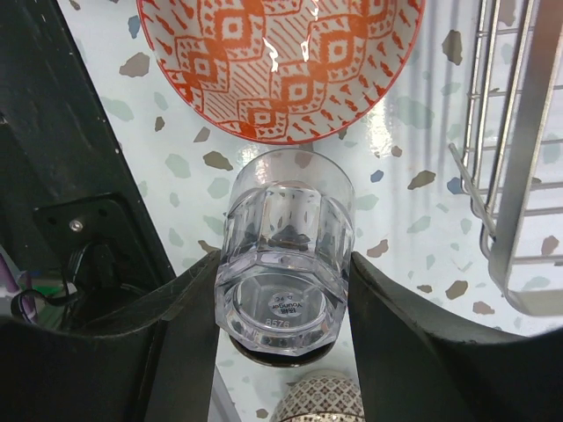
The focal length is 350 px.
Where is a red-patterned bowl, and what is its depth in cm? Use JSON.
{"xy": [276, 70], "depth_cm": 19.1}
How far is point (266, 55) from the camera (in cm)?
19.0
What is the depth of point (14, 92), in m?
0.211
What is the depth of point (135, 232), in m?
0.260
